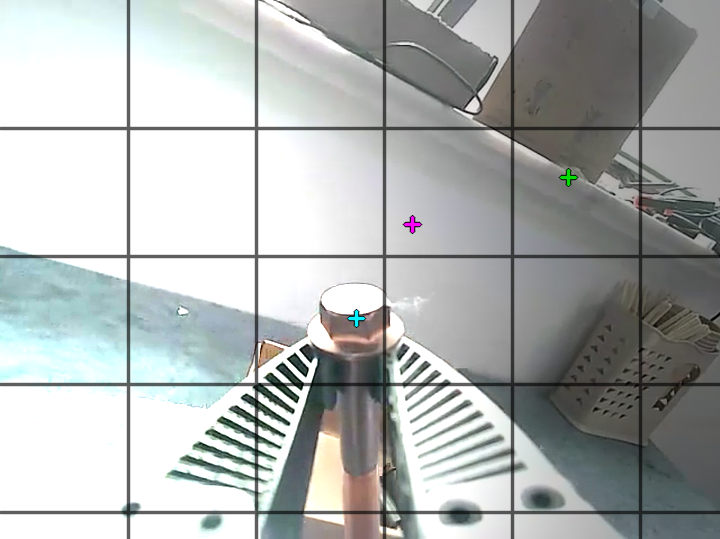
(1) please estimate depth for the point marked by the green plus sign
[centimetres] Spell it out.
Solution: fifty-one centimetres
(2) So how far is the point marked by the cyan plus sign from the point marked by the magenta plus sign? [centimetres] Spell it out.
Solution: forty-two centimetres
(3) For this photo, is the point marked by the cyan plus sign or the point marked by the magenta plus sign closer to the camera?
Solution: the point marked by the cyan plus sign
